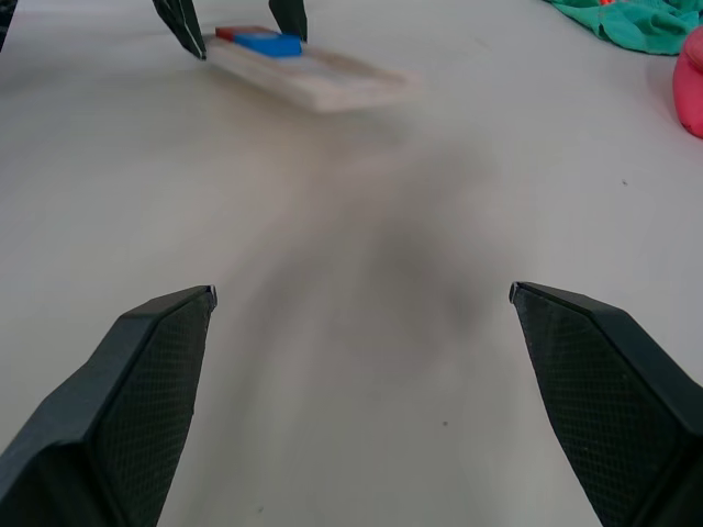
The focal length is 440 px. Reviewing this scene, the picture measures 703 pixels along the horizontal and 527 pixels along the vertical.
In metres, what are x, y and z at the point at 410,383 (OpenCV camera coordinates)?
(0.021, 0.040, 0.143)

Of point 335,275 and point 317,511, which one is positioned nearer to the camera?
point 317,511

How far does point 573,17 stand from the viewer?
0.466 m

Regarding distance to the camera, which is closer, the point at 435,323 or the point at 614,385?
the point at 614,385

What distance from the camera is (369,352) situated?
15.0 cm

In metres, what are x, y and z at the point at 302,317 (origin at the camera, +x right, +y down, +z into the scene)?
(-0.016, 0.020, 0.158)

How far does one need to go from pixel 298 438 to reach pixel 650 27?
534 millimetres

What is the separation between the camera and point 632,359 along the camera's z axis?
0.211ft

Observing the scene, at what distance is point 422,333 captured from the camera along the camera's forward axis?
6.20 inches

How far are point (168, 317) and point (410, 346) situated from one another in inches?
3.81

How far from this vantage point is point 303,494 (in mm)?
116

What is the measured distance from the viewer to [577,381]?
76 mm

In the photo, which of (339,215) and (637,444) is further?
(339,215)

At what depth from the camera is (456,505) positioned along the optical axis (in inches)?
4.59

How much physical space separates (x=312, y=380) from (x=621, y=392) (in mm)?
94

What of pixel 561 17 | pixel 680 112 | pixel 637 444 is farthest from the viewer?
pixel 561 17

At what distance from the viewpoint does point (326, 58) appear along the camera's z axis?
0.249 metres

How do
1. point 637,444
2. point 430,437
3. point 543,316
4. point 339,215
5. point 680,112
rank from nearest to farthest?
point 637,444
point 543,316
point 430,437
point 339,215
point 680,112

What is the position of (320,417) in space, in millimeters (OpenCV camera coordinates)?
(-8, 47, 133)

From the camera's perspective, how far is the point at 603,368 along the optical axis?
6.9 cm

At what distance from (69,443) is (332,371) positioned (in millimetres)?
97
